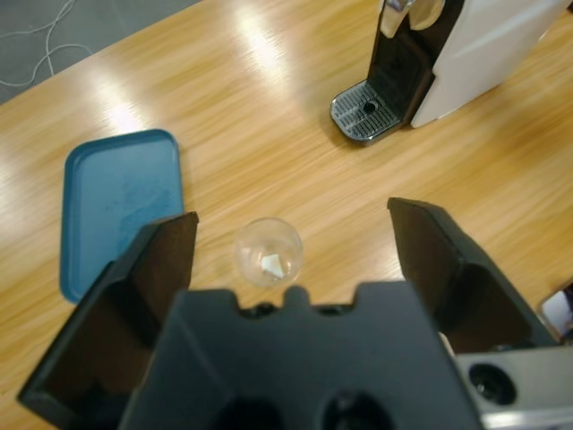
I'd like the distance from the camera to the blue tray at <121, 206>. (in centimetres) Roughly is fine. 38 cm.
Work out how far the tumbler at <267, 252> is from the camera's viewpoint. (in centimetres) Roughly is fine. 35 cm.
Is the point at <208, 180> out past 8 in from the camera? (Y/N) Y.
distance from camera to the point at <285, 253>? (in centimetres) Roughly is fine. 35 cm.
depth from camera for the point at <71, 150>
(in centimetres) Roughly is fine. 41 cm.
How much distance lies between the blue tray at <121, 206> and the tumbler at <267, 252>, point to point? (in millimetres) 222 mm.
